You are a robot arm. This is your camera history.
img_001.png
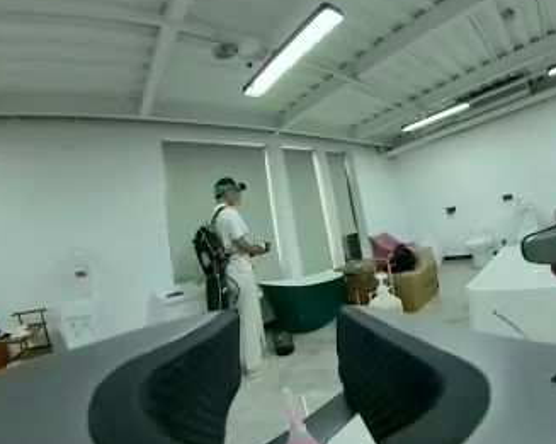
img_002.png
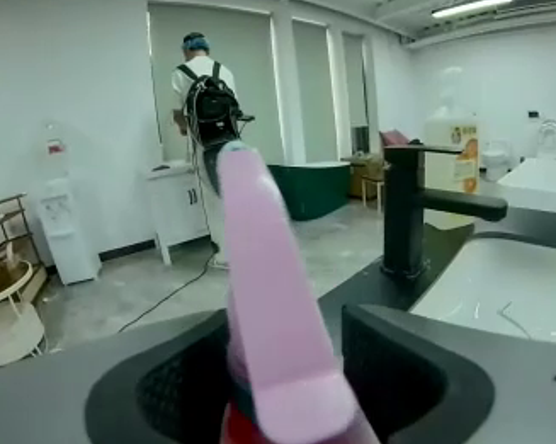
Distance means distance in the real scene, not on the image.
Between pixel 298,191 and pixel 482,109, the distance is three hundred seventy-seven centimetres.
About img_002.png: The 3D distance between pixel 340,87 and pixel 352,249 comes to two hundred forty-seven centimetres.
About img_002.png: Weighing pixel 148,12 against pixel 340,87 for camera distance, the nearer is pixel 148,12.
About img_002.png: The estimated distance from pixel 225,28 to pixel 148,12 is eighty-four centimetres.
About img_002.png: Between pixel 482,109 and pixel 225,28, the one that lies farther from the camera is pixel 482,109.
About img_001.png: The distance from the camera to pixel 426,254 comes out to three hundred nineteen centimetres.
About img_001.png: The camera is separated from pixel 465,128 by three hundred ninety centimetres.
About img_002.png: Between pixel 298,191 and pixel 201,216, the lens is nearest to pixel 201,216.
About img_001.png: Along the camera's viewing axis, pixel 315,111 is three hundred thirty-four centimetres out.
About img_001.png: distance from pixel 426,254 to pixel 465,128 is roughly two hundred seventy centimetres
